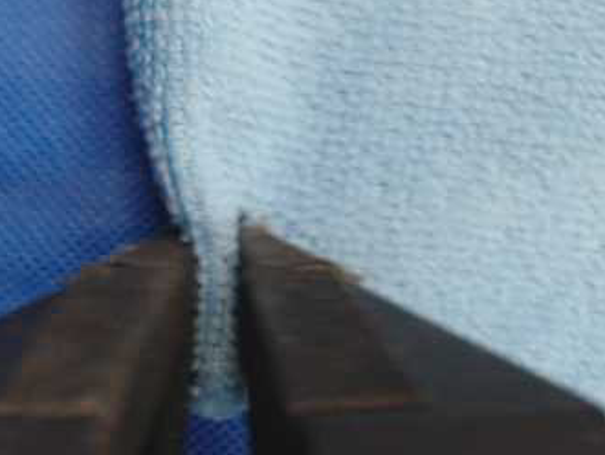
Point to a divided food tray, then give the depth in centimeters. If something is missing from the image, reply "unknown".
unknown
